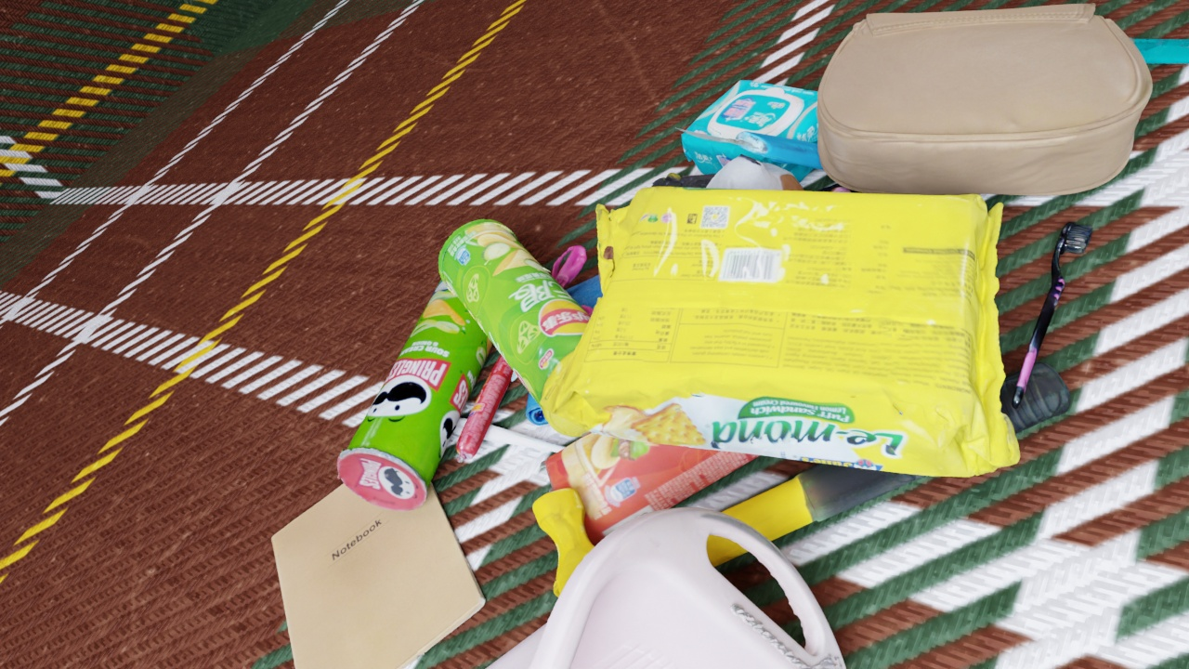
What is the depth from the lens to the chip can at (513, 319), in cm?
63.7
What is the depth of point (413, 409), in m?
0.674
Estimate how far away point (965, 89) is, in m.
0.550
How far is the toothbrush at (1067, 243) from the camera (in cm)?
49.4
